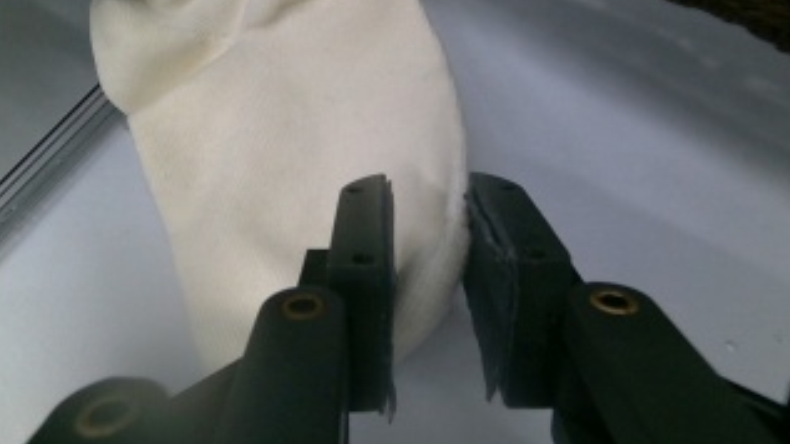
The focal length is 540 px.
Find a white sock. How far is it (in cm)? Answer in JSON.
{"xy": [277, 78], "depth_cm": 13.0}
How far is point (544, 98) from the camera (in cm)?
14.5
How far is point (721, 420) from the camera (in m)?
0.048
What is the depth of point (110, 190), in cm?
15.8
